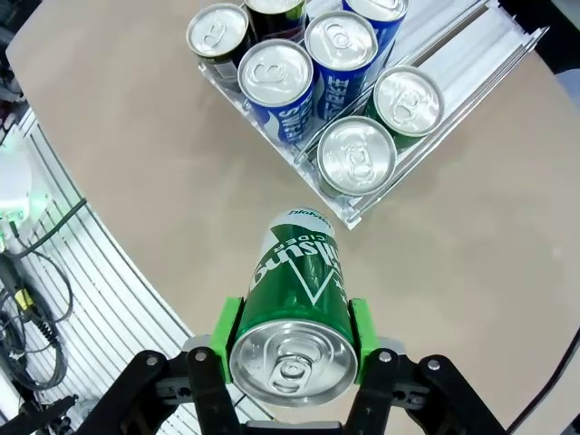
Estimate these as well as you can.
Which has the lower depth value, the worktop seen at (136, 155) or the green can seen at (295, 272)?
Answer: Pretty sure it's the green can.
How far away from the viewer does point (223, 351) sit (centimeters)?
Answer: Somewhere near 10.6 centimeters.
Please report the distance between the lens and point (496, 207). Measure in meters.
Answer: Close to 0.332 meters.
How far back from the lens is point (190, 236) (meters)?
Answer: That's 0.362 meters.
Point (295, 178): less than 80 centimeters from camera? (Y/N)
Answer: Y.
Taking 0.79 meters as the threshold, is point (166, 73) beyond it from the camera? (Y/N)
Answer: N.
